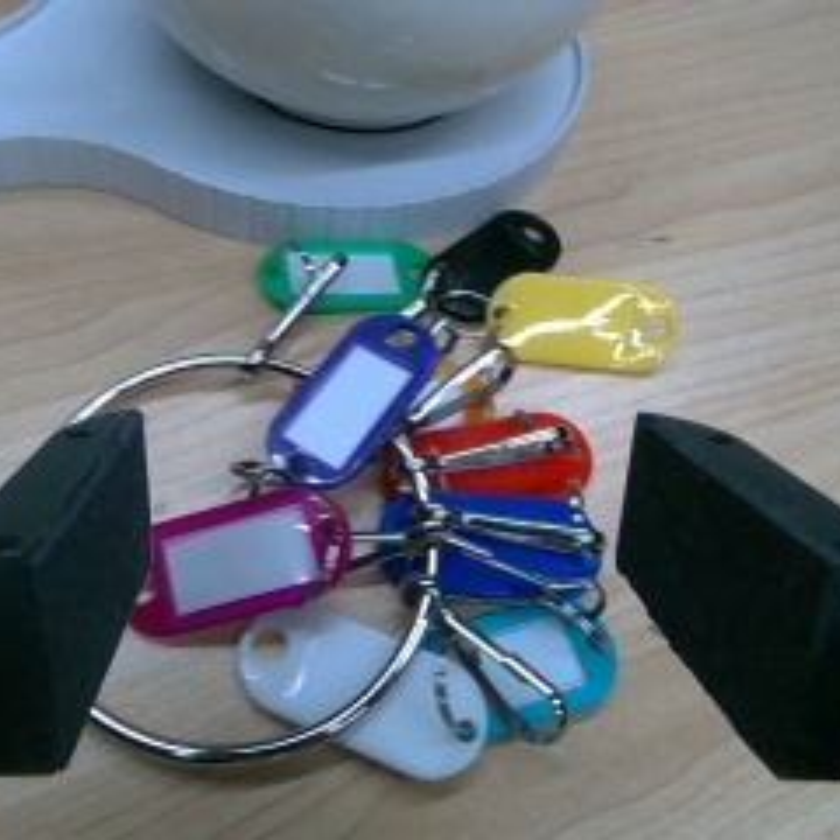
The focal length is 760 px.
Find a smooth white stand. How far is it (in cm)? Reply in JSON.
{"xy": [96, 120], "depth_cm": 20.3}
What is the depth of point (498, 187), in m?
0.208
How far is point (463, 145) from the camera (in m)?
0.212
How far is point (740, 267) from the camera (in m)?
0.215
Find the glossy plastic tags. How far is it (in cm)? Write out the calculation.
Pixel: (344, 386)
Edges: (319, 369), (391, 430)
Span in the image = √((391 - 319)² + (430 - 369)²) = 94 px
Actual span ≈ 2.0 cm
Distance = focal length · actual span / span in the image = 760 · 2.0 / 94 = 16.2 cm
